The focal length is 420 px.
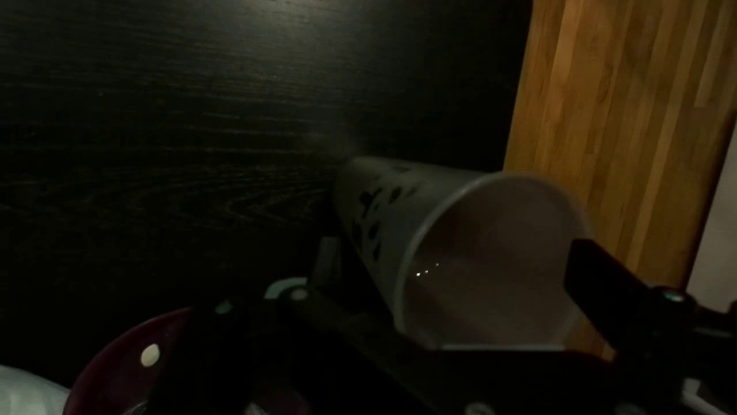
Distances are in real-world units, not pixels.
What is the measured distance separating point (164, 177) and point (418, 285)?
18.1 cm

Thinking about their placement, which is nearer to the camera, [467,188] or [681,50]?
[467,188]

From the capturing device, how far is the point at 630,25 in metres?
1.26

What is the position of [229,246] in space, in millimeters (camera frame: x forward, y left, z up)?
(307, 103, -27)

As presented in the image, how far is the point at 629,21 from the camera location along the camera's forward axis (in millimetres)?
1255

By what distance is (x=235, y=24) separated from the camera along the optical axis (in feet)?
0.89

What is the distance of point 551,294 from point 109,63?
280 millimetres

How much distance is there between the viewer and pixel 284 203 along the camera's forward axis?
0.31 m

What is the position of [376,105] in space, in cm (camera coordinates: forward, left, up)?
(31.6, -0.4, 7.8)

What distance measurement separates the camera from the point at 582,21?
119.4cm

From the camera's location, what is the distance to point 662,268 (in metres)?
1.63

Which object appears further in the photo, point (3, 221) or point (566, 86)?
point (566, 86)

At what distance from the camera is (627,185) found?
145.4 centimetres

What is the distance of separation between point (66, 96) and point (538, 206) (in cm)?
27.1

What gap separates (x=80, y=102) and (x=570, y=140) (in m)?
1.33

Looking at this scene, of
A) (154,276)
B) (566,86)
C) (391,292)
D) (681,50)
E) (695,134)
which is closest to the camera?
(391,292)

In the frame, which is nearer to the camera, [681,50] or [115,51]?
[115,51]

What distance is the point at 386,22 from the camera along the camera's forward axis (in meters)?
0.30

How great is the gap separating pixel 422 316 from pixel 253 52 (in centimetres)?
20.0

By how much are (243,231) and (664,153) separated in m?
1.62

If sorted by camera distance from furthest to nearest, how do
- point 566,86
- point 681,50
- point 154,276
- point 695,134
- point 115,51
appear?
point 695,134
point 681,50
point 566,86
point 154,276
point 115,51

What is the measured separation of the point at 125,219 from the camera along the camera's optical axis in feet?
0.92

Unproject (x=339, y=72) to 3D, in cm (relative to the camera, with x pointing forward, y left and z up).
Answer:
(30.1, 2.2, 9.8)
